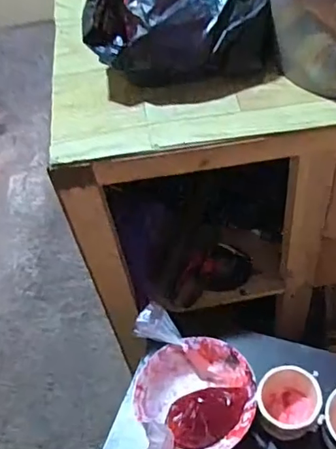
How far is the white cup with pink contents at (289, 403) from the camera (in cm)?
64.5
